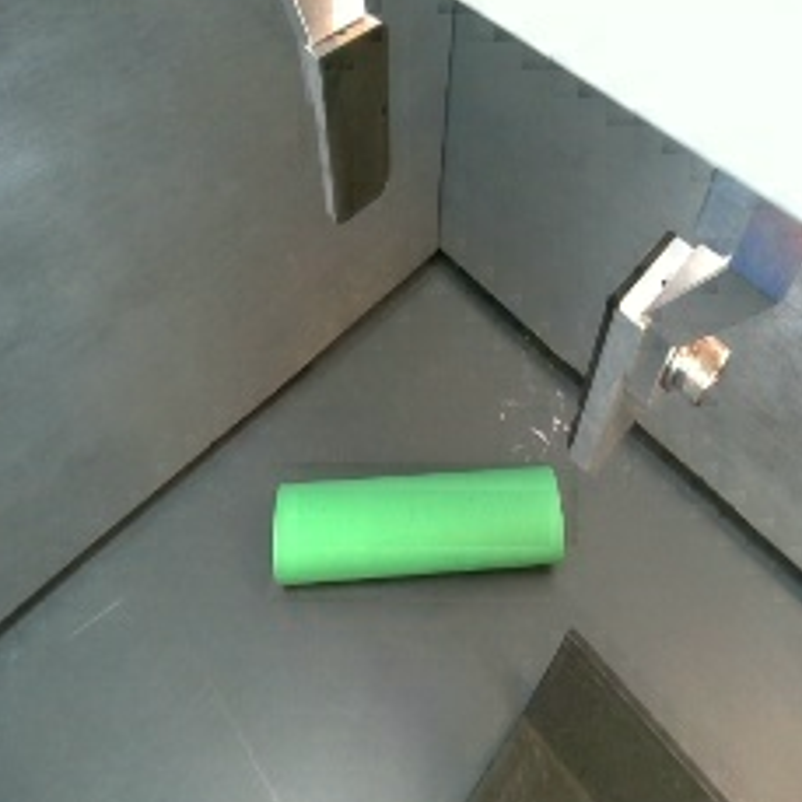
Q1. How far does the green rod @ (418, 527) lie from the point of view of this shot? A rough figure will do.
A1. 28 cm

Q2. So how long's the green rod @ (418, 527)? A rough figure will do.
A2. 15 cm

